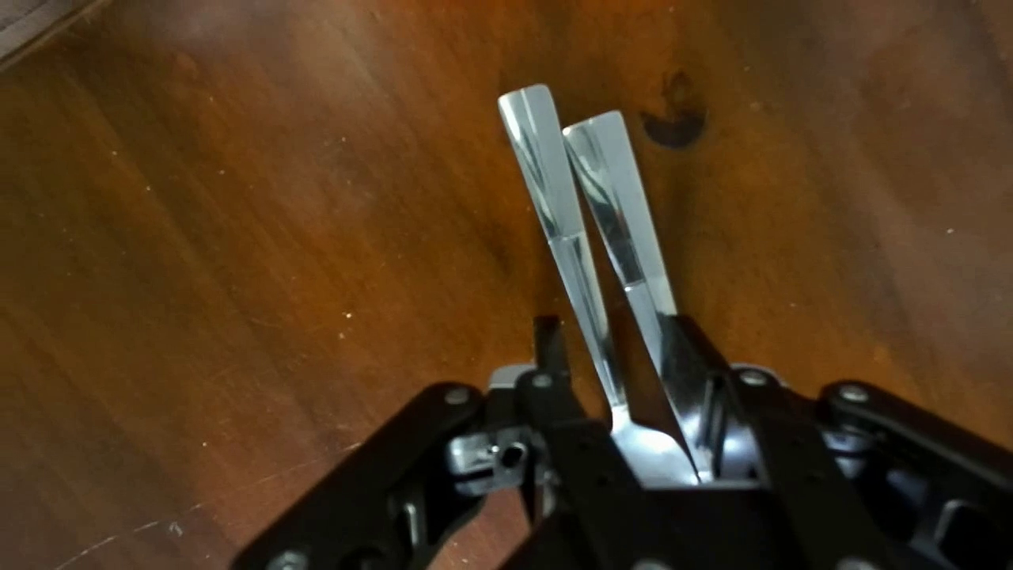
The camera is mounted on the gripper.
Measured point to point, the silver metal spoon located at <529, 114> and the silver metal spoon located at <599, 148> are 0.023 m apart.
